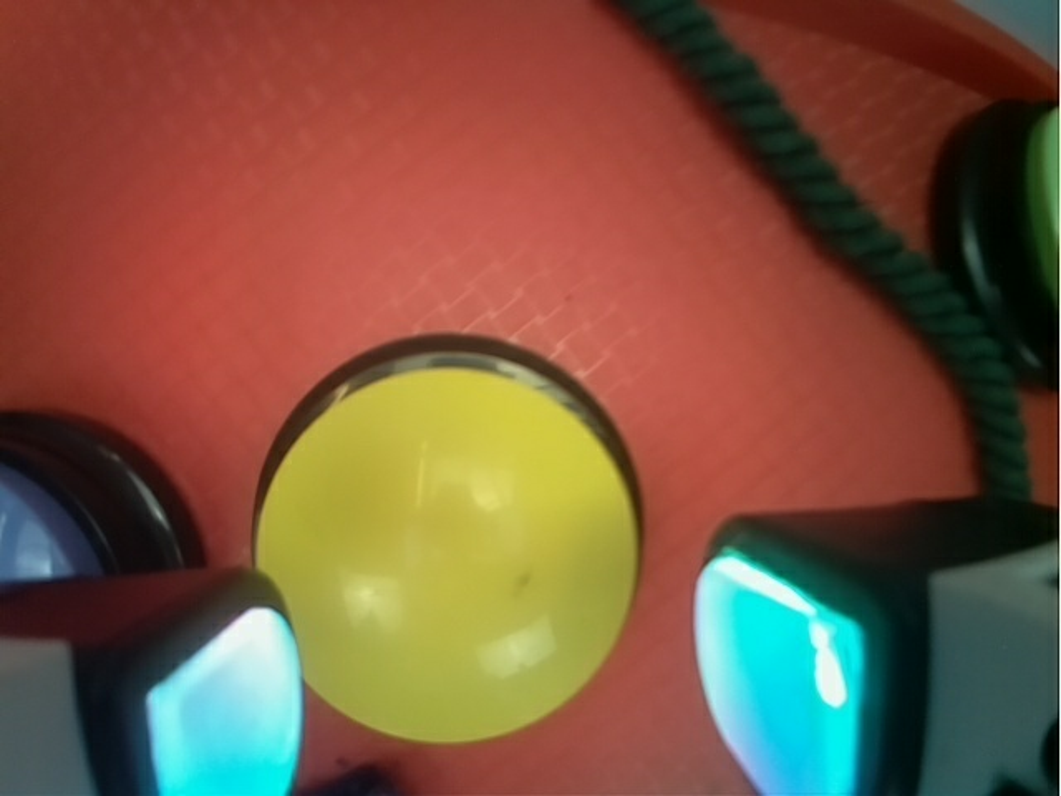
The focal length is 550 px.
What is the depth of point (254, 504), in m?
0.129
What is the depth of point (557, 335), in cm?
13.3
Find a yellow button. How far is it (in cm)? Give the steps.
Position in the image: (448, 521)
Edges: (383, 380), (527, 724)
Apparent size = sqrt((527 - 383)^2 + (724 - 380)^2) = 373 px
Actual size: about 6.9 cm
Depth = focal length * actual size / apparent size = 550 * 6.9 / 373 = 10.2 cm
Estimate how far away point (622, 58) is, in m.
0.133
